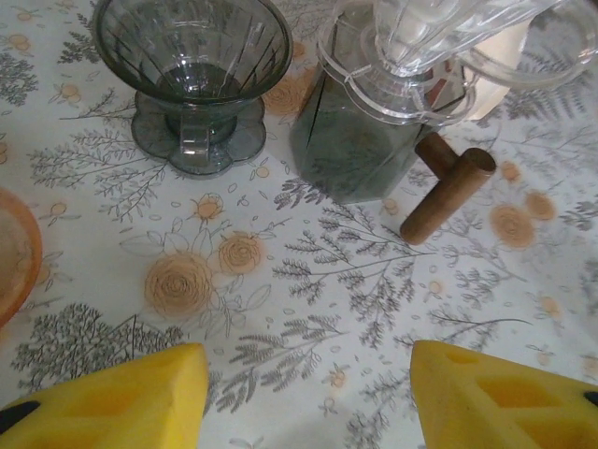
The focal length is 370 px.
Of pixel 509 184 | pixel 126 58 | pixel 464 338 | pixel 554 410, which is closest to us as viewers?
pixel 554 410

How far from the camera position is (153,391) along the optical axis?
0.067 metres

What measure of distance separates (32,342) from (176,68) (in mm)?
178

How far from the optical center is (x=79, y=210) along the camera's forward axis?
0.742ft

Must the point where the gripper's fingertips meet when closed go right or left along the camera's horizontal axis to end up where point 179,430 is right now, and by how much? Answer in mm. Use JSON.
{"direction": "left", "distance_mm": 27}

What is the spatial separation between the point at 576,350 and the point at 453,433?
0.264m

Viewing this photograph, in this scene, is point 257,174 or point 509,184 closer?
point 257,174

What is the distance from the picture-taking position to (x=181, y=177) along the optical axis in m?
0.251

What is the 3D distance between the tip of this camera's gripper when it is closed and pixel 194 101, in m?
0.137

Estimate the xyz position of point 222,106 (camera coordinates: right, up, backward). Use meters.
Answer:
(-0.040, 0.060, -0.182)

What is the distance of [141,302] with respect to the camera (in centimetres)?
21.2

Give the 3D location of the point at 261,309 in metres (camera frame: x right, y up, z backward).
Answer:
(-0.025, -0.052, -0.226)

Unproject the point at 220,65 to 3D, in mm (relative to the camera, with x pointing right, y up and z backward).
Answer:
(-54, 106, -241)

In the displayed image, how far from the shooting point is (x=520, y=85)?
0.159 m

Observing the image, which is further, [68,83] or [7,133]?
[68,83]

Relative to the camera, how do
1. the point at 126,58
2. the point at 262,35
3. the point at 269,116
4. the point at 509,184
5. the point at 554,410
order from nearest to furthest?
the point at 554,410
the point at 126,58
the point at 262,35
the point at 269,116
the point at 509,184

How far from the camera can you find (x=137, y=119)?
0.813 feet

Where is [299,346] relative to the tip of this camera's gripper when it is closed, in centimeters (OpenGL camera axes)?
(-0.3, -4.0, -12.8)

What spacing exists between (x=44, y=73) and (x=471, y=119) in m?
0.353

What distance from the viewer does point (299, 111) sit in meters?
0.255

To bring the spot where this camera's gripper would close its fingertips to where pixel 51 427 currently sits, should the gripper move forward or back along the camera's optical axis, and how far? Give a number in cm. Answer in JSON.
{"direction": "back", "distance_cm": 3.6}

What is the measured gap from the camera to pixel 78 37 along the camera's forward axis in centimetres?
28.0

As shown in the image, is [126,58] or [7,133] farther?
[7,133]

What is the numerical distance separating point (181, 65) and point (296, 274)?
15.3 cm

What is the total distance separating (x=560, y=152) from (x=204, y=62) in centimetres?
33.4

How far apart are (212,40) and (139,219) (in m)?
0.124

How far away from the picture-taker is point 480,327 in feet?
0.831
